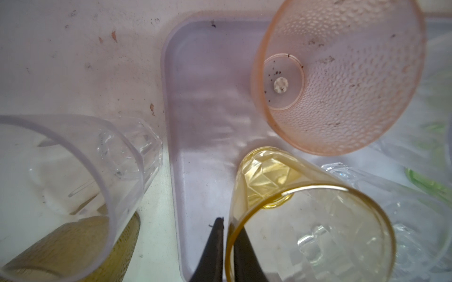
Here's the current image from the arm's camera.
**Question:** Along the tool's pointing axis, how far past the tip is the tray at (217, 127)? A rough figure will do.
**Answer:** 3 in

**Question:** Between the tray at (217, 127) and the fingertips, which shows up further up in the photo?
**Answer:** the tray at (217, 127)

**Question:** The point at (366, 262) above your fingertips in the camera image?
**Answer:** no

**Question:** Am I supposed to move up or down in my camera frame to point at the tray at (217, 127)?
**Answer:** up

